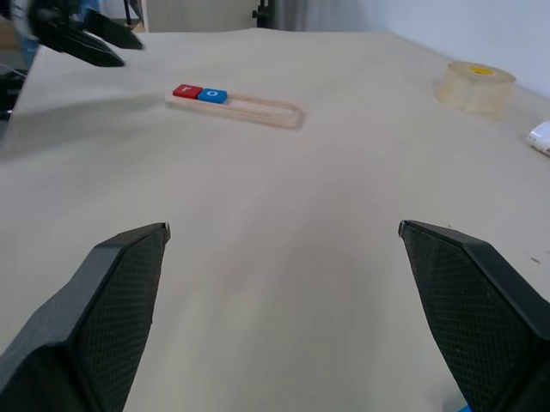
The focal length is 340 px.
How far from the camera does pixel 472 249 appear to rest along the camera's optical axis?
7.2 cm

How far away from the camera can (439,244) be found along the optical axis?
0.268ft

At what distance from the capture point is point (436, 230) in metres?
0.086

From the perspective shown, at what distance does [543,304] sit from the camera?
60mm

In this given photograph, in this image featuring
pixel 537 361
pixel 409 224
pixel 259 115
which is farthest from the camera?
pixel 259 115

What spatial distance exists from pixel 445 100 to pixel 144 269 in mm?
589

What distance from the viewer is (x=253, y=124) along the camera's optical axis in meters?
0.429

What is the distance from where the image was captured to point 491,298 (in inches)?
2.52

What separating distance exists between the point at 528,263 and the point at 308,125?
27.3 cm

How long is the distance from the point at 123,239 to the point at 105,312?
21 millimetres

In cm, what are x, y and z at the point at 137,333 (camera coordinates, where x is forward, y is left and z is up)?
(7.6, 3.0, -2.9)

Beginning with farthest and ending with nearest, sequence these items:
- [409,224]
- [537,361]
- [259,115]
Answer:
[259,115] → [409,224] → [537,361]

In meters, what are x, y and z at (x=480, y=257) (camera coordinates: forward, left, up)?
(0.070, -0.044, -0.011)

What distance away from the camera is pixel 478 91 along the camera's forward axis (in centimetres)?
50.7

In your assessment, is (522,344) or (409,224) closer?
(522,344)

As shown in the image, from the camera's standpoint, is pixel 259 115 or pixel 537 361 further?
pixel 259 115

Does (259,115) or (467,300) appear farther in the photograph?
(259,115)

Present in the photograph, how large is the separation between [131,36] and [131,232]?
1.577ft

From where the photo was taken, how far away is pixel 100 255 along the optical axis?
0.071 meters

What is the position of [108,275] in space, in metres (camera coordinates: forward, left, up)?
(0.065, 0.031, -0.014)

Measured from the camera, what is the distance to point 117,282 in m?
0.067

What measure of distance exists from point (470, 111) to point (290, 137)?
30.9 centimetres

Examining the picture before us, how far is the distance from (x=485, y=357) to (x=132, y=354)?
7.2 cm
